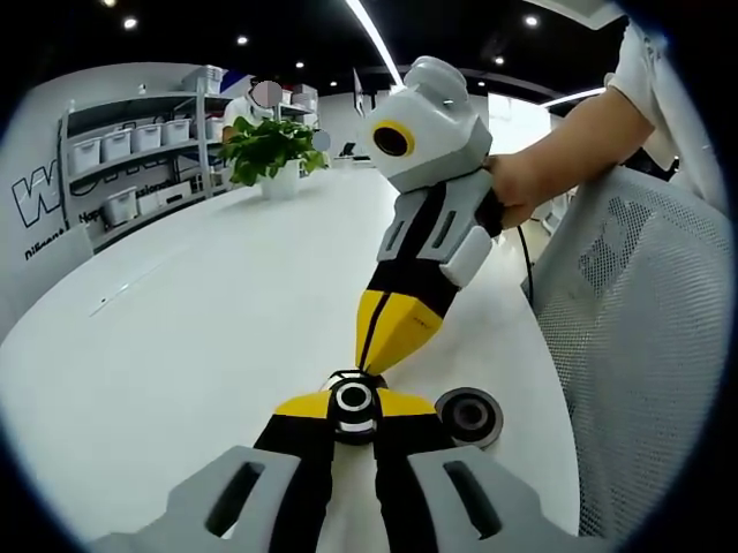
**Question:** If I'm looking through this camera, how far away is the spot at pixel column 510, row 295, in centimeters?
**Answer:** ~23.4 centimeters

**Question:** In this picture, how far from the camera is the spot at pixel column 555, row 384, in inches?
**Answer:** ~5.1 inches

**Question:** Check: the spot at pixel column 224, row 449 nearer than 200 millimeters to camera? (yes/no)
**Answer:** yes

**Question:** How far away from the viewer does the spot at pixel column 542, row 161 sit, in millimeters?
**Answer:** ~152 millimeters

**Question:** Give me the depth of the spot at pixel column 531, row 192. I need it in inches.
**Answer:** ~6.3 inches

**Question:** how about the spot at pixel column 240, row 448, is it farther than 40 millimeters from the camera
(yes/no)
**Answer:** yes

